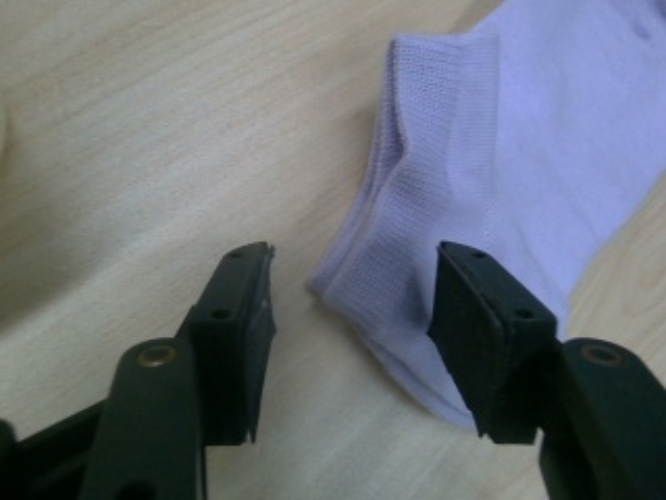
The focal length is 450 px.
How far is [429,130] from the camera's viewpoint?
10.3cm

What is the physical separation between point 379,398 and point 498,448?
0.138 feet

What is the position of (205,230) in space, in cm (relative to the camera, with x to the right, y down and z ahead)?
(-3.1, -0.5, 10.7)

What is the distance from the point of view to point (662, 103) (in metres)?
0.172

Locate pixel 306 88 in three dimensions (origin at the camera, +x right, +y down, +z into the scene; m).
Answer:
(-0.007, -0.044, 0.123)

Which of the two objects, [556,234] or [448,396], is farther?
[556,234]

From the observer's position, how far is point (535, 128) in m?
0.146

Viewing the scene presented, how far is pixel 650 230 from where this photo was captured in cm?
17.1

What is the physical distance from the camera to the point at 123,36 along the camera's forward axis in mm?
106

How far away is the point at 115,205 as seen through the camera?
0.329 ft

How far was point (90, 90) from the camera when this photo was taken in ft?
0.332

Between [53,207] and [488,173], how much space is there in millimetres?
103

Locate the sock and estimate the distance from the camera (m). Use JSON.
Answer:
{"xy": [535, 157], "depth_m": 0.146}

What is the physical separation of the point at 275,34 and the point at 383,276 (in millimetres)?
73

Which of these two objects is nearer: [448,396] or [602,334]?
[448,396]

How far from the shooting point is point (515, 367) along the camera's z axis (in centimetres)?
7.2
